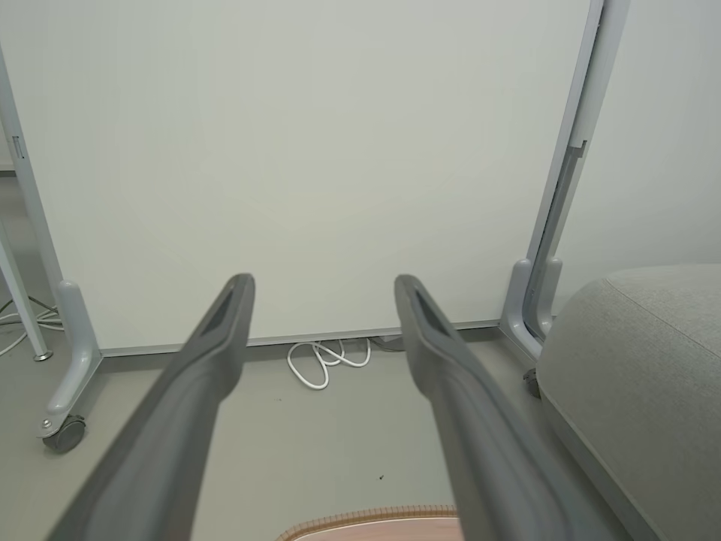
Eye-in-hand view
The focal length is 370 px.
Q: What's the distance from my viewpoint to the surface at <564, 234>?
A: 33.4 inches.
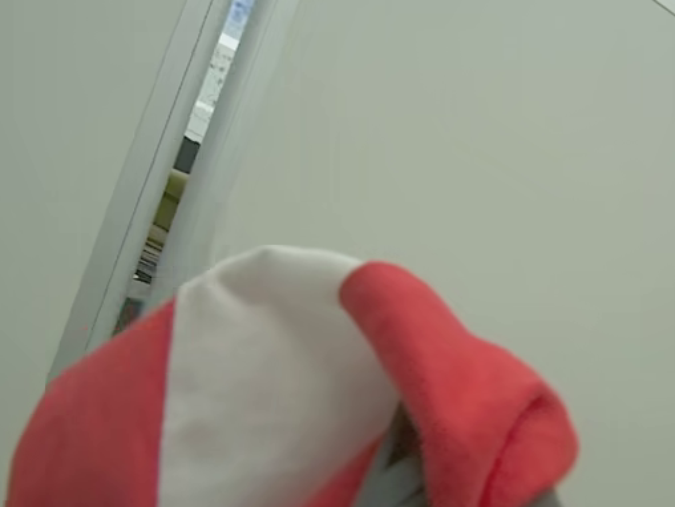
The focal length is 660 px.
Q: What's the distance from my viewpoint to the surface at <71, 174>?
A: 21.2 inches.
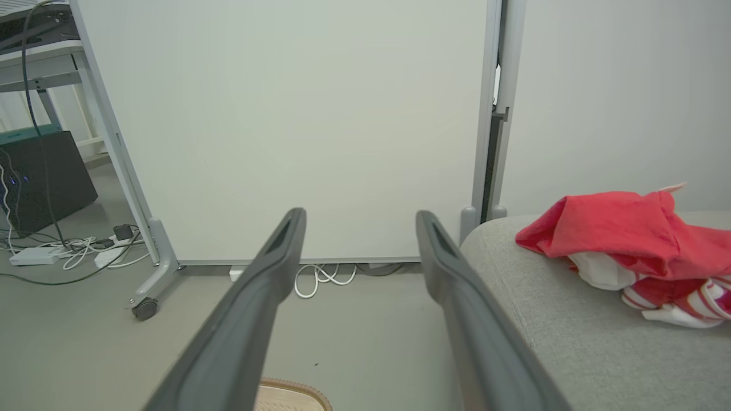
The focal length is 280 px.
Q: What's the distance from my viewpoint to the surface at <537, 242>?
A: 14.8 inches.
